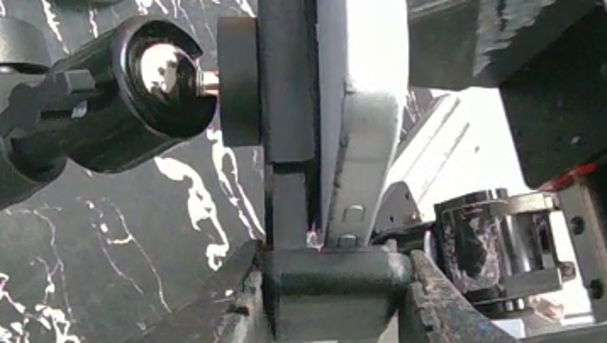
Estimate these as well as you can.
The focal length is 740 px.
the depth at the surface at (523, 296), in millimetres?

The depth is 466 mm.

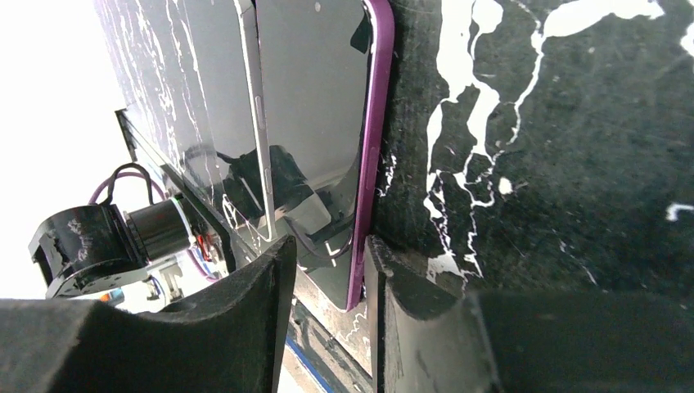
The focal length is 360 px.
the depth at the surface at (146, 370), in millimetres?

The depth is 46 mm.

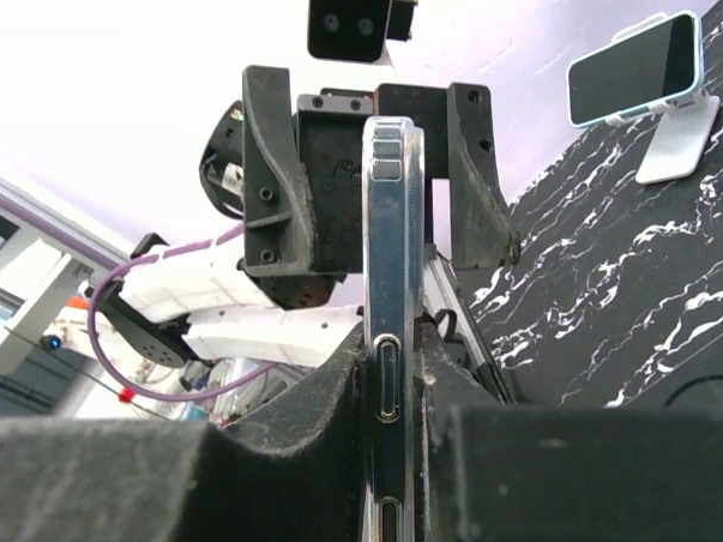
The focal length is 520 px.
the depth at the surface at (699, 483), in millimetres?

The depth is 28 mm.

